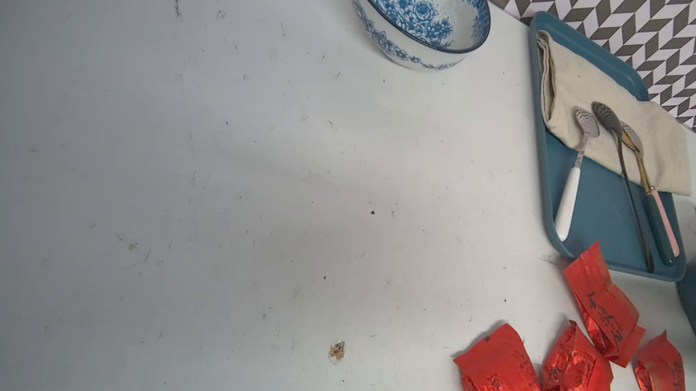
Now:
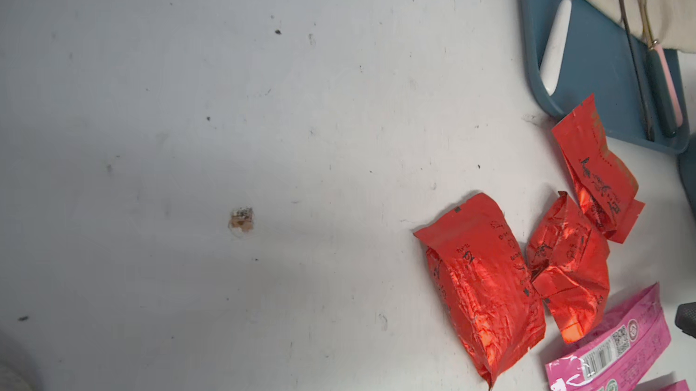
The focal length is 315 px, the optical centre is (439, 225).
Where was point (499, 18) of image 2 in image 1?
[522, 180]
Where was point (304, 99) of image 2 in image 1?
[383, 257]
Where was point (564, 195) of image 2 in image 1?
[573, 324]
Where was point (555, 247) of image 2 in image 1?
[565, 371]
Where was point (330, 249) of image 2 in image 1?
[393, 373]
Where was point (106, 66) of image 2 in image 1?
[272, 246]
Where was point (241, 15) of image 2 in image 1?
[349, 202]
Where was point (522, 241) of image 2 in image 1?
[538, 364]
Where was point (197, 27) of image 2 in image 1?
[323, 214]
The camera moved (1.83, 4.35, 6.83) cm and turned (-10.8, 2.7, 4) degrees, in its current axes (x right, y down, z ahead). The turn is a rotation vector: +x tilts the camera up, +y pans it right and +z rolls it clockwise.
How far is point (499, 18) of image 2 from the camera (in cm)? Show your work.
Same point in image 1: (522, 180)
Lens distortion: small, but non-square pixels can throw off triangulation
Estimated depth ~ 25.0 cm
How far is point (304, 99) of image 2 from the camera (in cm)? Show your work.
Same point in image 1: (383, 257)
Lens distortion: small, but non-square pixels can throw off triangulation
Estimated depth ~ 16.5 cm
